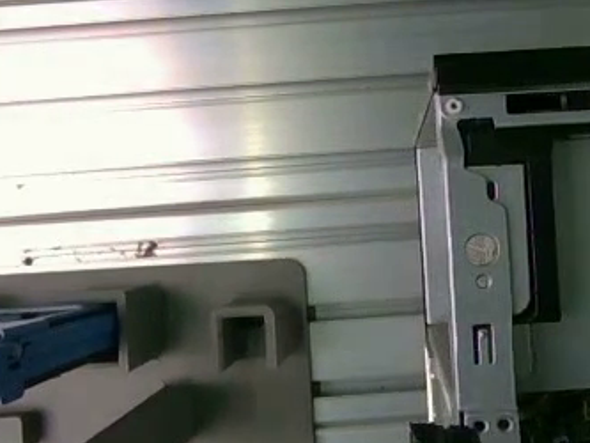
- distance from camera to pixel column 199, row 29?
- 0.386 m
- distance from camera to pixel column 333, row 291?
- 0.375 m
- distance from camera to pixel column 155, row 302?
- 0.375 m
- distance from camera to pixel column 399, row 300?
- 0.370 m
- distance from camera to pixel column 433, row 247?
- 0.356 m
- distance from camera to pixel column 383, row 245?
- 0.371 m
